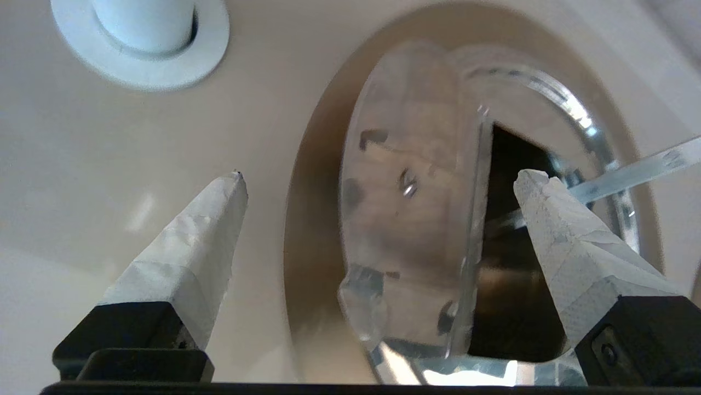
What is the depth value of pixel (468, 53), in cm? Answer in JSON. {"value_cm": 21.9}
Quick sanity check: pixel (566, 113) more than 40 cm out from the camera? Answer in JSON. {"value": false}
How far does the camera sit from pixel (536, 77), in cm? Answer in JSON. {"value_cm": 24.6}
